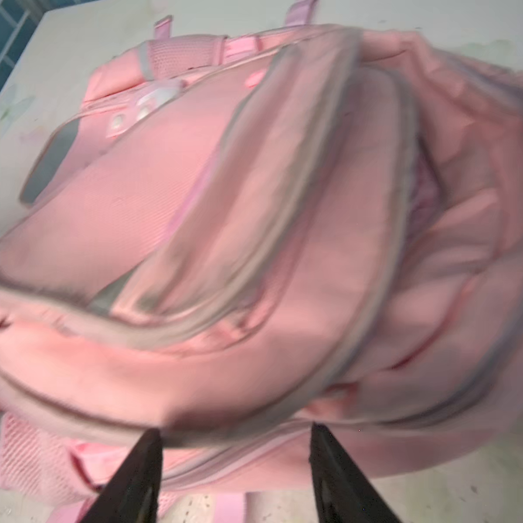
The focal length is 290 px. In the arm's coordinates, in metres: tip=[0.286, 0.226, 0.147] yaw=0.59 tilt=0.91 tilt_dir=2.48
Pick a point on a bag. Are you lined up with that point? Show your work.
Bag: at (327, 229)
Spot straight below the gripper: (299, 418)
Gap right in the picture: about 0.038 m
Gap up in the picture: about 0.076 m
Picture right, in the arm's axes = (cos(yaw), sin(yaw)) = (cos(0.59), sin(0.59)) = (0.831, 0.556)
Picture up, in the arm's axes = (-sin(yaw), cos(yaw)) = (-0.556, 0.831)
Move = gap right * picture right + gap up * picture up = 0.038 * (0.831, 0.556) + 0.076 * (-0.556, 0.831) = (-0.011, 0.084) m
Goal = tip + move = (0.286, 0.226) + (-0.011, 0.084) = (0.275, 0.310) m
Length of the move = sqrt((-0.011)^2 + 0.084^2) = 0.085 m
Lined up (within 0.02 m)? 0.085 >= 0.02, so no
